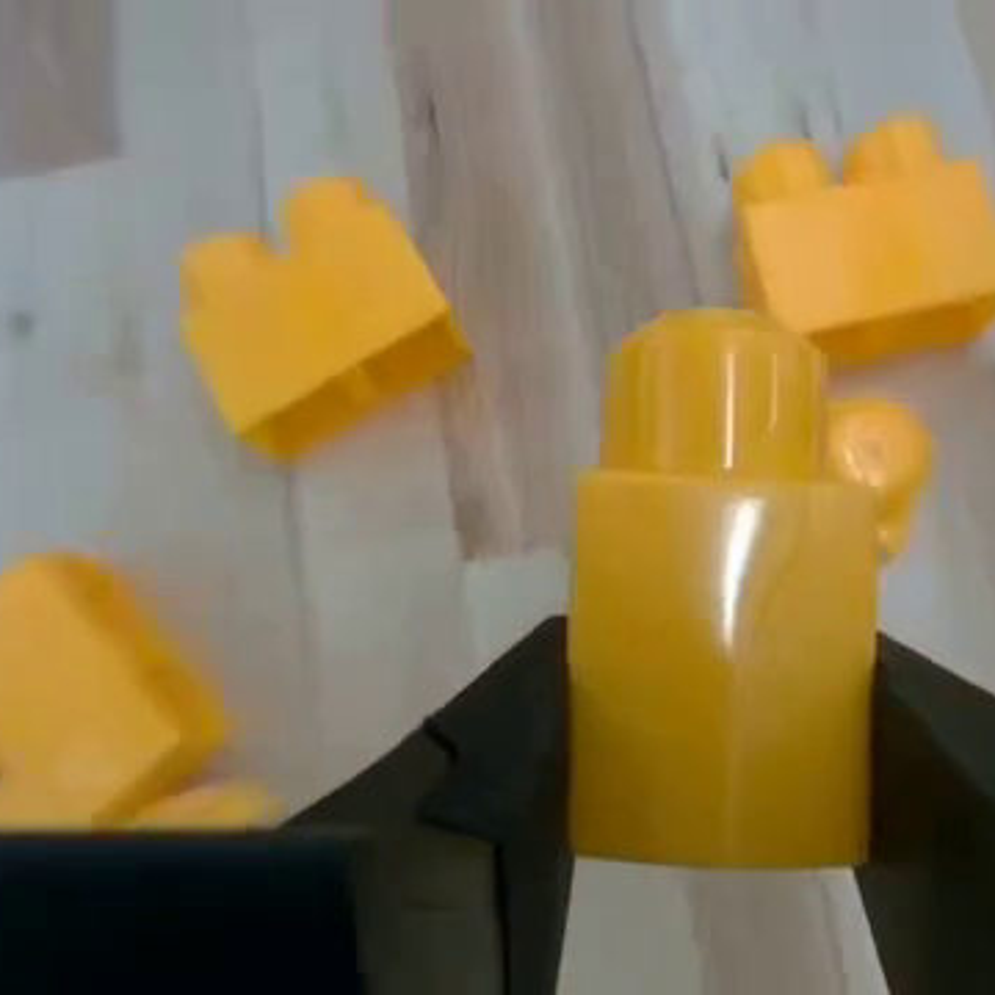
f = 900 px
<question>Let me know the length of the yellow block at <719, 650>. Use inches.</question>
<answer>2.3 inches</answer>
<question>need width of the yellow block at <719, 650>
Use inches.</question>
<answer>1.2 inches</answer>
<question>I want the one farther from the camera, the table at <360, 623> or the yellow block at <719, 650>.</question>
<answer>the table</answer>
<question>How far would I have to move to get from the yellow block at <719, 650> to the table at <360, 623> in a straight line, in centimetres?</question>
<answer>17.9 centimetres</answer>
